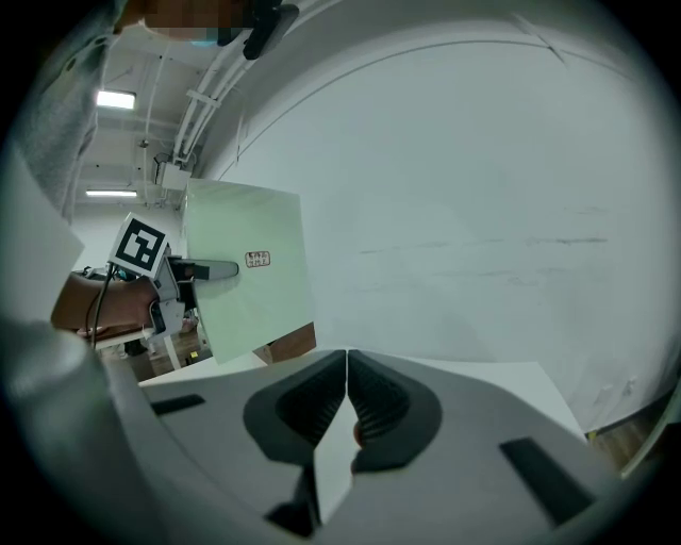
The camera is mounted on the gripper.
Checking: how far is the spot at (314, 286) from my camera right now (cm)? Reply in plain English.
The spot at (314, 286) has a depth from the camera of 79.9 cm.
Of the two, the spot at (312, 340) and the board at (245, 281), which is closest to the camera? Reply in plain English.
Weighing the spot at (312, 340) against the board at (245, 281) for camera distance, the nearer is the board at (245, 281).
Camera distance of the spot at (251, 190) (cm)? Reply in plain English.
The camera is separated from the spot at (251, 190) by 27.6 cm.
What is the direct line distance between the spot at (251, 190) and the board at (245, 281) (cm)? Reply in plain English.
The distance of the spot at (251, 190) from the board at (245, 281) is about 18.2 cm.
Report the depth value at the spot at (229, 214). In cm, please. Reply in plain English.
Along the camera's viewing axis, the spot at (229, 214) is 24.5 cm out.
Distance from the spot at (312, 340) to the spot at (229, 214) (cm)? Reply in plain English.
A string stretched from the spot at (229, 214) to the spot at (312, 340) would measure 42.4 cm.
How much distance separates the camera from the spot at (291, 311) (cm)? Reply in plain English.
Looking through the camera, the spot at (291, 311) is about 35.5 cm away.
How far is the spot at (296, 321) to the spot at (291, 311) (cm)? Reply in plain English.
The distance from the spot at (296, 321) to the spot at (291, 311) is 3.2 cm.
